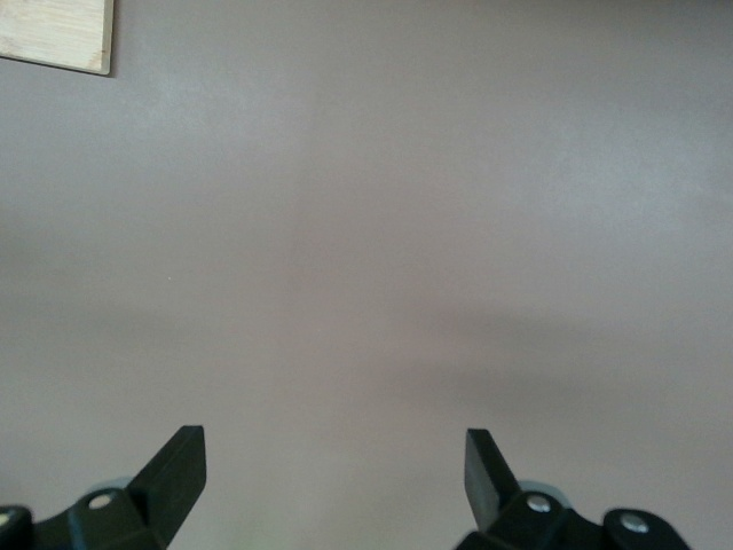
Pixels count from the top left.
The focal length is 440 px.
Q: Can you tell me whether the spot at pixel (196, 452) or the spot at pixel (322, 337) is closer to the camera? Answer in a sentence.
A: I'd say the spot at pixel (196, 452).
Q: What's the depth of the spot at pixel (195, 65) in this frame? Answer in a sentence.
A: That's 19.4in.
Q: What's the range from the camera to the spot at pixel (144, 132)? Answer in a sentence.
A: It's about 19.9in away.
